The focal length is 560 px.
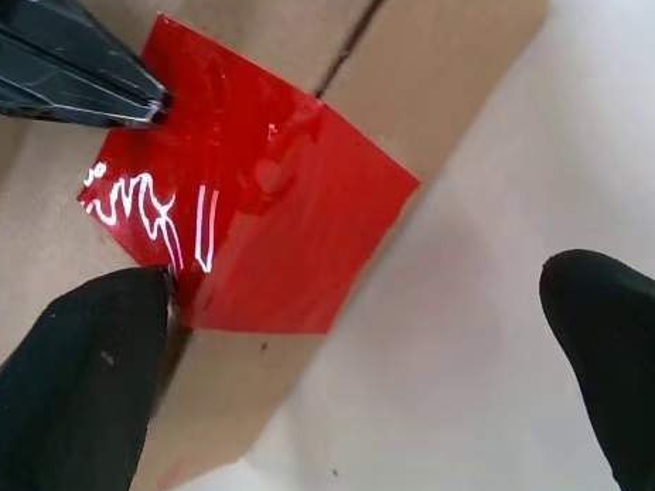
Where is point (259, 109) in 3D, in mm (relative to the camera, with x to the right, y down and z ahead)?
(-12, -23, 96)

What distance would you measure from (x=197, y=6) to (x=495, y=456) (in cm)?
11.9

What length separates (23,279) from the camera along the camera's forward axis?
0.130 m

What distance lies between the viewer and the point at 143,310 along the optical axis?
0.281 ft

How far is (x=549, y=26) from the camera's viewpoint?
5.61 inches

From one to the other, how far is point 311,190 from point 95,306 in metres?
0.046

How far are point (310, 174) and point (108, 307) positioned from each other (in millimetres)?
44

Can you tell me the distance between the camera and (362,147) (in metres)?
0.113

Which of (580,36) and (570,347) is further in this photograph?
(580,36)

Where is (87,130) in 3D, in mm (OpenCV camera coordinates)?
(-53, -25, 123)

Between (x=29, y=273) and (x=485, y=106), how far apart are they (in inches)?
4.72

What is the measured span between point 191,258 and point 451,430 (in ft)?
0.260

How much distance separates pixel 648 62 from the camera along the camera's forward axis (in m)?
0.129

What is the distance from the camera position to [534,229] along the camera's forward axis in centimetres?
13.5

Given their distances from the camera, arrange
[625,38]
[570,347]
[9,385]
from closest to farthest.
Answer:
[9,385] → [570,347] → [625,38]

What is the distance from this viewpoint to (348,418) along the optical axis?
15.7 centimetres

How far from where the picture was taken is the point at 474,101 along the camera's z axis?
14.0cm

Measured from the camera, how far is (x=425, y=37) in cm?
10.8

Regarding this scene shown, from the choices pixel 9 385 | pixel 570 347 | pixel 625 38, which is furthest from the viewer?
pixel 625 38

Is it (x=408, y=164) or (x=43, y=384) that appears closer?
(x=43, y=384)

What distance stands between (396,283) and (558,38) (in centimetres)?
7.6

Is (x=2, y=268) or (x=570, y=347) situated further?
(x=2, y=268)

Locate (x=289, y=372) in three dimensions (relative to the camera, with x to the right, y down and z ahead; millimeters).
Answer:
(-11, 36, 157)
